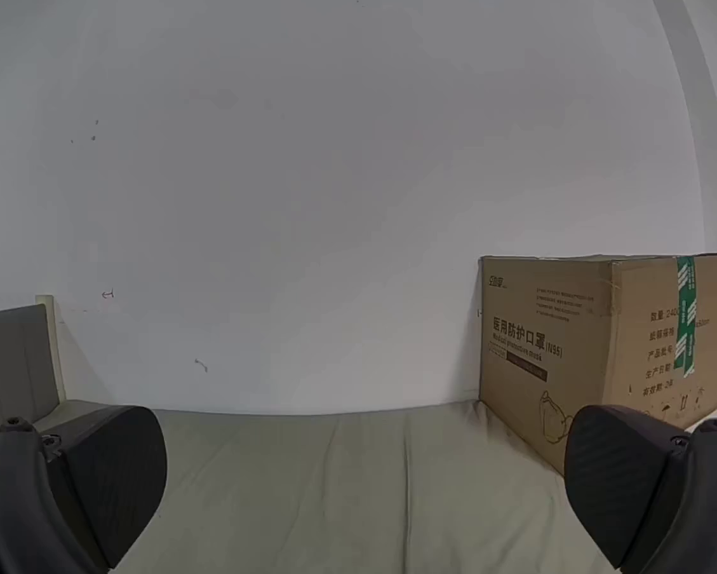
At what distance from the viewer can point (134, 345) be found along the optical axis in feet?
3.46

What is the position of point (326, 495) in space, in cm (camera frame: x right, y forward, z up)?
(-6.7, 69.6, -44.8)

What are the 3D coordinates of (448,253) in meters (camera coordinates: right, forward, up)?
(0.291, 1.146, 0.106)

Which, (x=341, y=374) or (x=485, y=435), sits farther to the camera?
(x=341, y=374)

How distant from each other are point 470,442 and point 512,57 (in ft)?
4.31

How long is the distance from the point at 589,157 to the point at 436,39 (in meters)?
0.75

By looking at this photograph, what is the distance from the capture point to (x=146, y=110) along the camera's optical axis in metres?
0.98

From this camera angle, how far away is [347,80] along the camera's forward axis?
104.9 centimetres

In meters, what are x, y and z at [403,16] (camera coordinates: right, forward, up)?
(0.162, 1.035, 0.959)

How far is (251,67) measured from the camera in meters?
1.01

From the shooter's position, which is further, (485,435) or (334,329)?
(334,329)

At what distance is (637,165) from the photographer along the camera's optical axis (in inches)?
46.50

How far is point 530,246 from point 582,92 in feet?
2.29

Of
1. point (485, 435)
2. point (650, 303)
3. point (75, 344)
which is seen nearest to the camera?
point (650, 303)

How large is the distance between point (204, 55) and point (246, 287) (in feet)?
2.65

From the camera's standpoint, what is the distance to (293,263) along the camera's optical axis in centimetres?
109.4

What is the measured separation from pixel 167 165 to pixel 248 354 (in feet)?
2.17

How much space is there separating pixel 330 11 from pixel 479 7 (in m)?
0.58

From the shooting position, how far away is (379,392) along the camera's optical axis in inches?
45.70

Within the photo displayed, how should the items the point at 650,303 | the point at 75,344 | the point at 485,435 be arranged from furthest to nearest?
the point at 75,344 > the point at 485,435 > the point at 650,303

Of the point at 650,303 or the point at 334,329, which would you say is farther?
the point at 334,329

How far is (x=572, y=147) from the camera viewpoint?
114.5 cm

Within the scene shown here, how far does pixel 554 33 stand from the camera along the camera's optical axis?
1.08 metres
